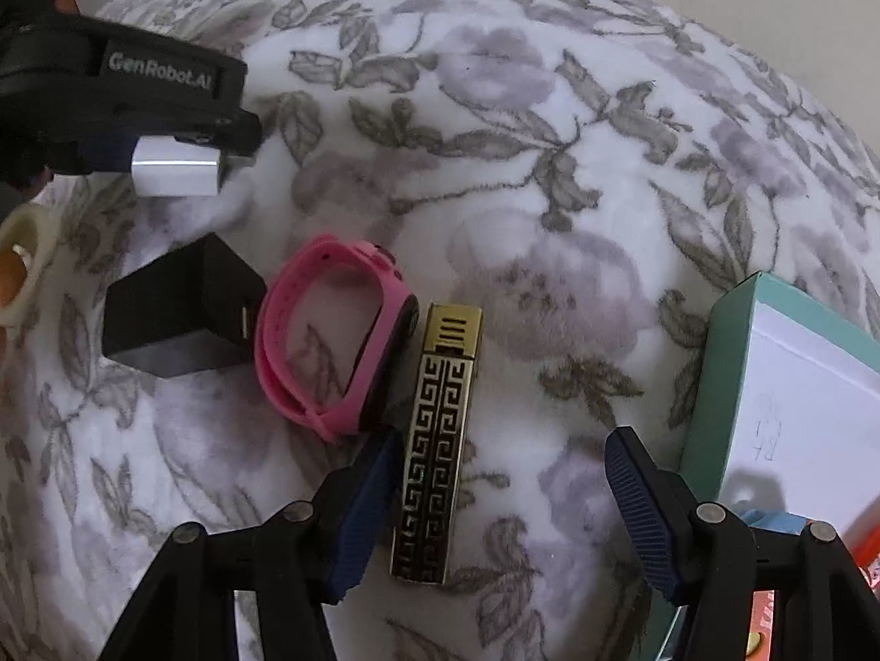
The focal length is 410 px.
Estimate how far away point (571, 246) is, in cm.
15.1
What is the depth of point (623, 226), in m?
0.157
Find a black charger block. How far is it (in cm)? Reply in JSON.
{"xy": [182, 315], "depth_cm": 8.7}
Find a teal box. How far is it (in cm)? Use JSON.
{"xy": [719, 388], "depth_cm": 11.9}
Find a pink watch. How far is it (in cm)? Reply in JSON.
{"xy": [334, 335], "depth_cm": 12.9}
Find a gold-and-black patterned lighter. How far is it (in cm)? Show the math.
Pixel: (437, 441)
Endpoints: (405, 439), (464, 447)
Apparent span = √((464 - 405)² + (447 - 439)²) = 60 px
Real span ≈ 1.6 cm
Distance from the camera = focal length × real span / apparent span = 410 × 1.6 / 60 = 10.9 cm
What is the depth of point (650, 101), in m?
0.184
